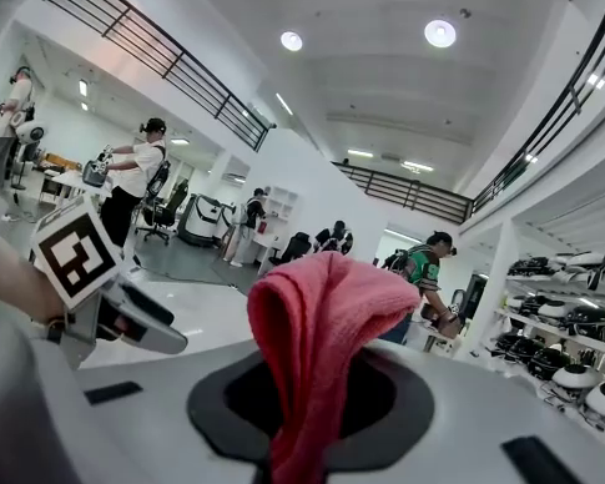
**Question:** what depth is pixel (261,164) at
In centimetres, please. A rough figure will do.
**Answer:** 441 centimetres

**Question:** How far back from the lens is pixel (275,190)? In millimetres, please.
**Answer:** 4128 millimetres

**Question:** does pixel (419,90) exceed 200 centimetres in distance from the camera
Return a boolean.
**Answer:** true

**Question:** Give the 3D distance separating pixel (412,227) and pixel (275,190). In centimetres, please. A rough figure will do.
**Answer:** 345 centimetres

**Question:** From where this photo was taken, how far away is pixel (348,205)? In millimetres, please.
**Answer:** 3562 millimetres

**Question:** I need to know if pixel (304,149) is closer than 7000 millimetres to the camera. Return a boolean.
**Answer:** true

